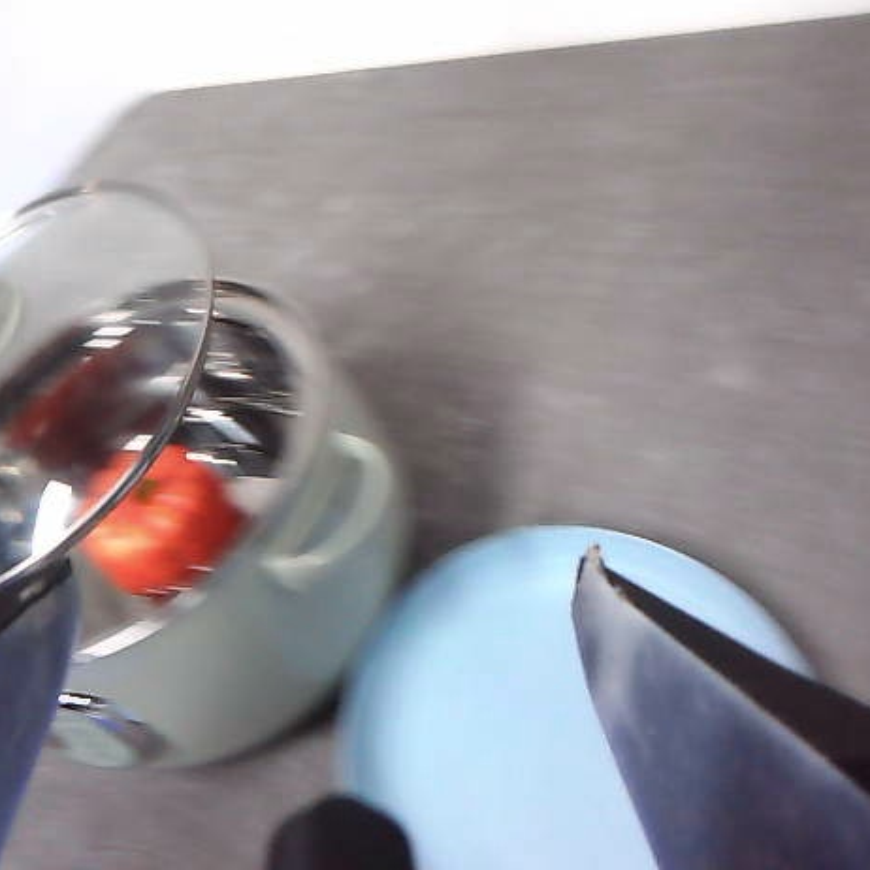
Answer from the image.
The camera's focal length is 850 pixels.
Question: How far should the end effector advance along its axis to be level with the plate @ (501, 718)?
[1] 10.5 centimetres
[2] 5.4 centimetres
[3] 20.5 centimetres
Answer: [3]

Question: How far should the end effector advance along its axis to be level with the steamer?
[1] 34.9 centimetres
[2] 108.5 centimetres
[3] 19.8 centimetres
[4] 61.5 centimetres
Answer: [3]

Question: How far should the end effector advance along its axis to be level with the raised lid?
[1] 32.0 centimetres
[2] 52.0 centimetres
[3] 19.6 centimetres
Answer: [1]

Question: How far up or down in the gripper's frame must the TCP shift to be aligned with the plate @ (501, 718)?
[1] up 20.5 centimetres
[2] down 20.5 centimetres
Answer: [2]

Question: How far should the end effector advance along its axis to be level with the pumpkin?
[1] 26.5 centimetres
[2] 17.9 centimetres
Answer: [1]

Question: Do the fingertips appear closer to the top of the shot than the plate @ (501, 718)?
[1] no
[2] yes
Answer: [2]

